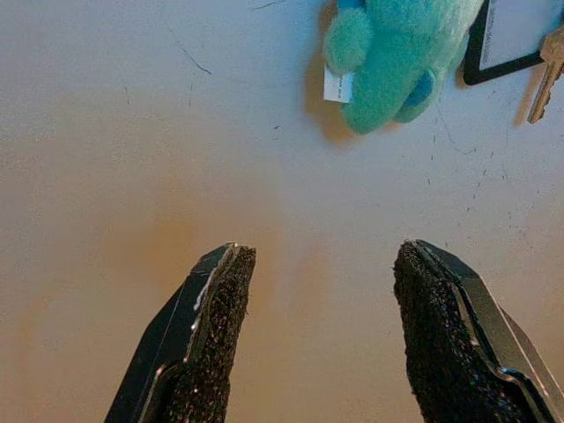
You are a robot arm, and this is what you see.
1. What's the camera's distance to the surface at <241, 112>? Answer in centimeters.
20.8 centimeters
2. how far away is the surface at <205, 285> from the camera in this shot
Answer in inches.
3.3 inches
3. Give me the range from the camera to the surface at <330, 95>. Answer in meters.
0.183 meters
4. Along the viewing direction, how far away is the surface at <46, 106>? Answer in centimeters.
19.5 centimeters
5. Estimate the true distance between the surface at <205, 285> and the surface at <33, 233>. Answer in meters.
0.212 meters
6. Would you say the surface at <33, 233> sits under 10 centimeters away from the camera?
no
